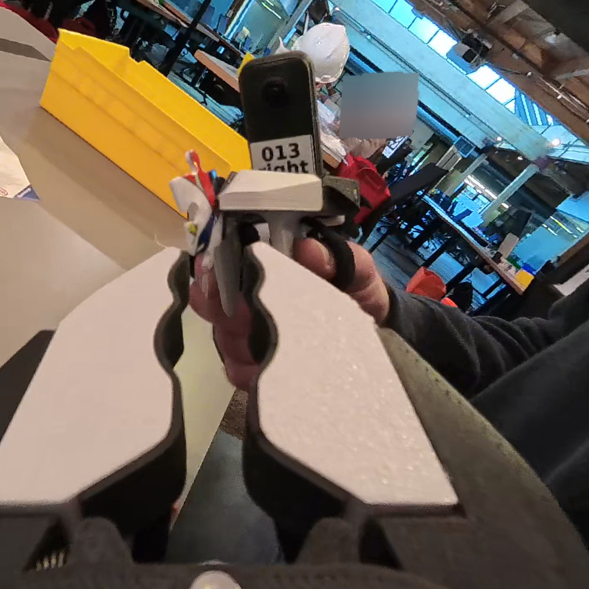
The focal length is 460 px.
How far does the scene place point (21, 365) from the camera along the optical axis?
0.077m

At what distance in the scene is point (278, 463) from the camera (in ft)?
0.226

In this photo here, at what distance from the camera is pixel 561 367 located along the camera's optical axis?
0.319 metres

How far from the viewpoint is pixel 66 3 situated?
287.8 cm

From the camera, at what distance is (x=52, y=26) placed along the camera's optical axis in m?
2.714

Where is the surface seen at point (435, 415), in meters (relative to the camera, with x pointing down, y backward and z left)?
(0.020, -0.080, -0.022)

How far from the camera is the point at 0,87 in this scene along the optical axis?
1.746ft

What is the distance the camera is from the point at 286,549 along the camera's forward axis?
31.7 centimetres

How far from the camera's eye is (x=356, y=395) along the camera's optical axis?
8.1 centimetres

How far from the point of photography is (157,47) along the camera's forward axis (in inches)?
185.05
